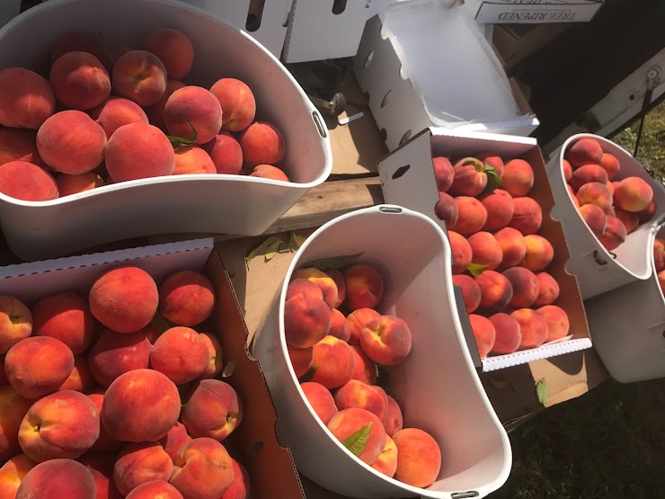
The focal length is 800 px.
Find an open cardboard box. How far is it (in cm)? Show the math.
Location: (425, 195)
Edges: (421, 132), (590, 346)
Apparent size = sqrt((590 - 421)^2 + (346 - 132)^2) = 273 px
Actual size: about 44.6 cm
Depth = focal length * actual size / apparent size = 800 * 44.6 / 273 = 130.7 cm
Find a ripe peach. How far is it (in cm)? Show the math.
Location: (59, 427)
Edges: (21, 446), (96, 408)
Apparent size = sqrt((96 - 21)^2 + (446 - 408)^2) = 84 px
Actual size: about 9.1 cm
Depth = focal length * actual size / apparent size = 800 * 9.1 / 84 = 86.7 cm
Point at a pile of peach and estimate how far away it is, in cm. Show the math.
Location: (354, 369)
Edges: (311, 268), (413, 485)
Apparent size = sqrt((413 - 311)^2 + (485 - 268)^2) = 240 px
Actual size: about 32.0 cm
Depth = focal length * actual size / apparent size = 800 * 32.0 / 240 = 106.7 cm
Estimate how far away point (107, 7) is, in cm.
104.0
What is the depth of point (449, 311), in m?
1.094
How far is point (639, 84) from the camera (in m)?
1.559
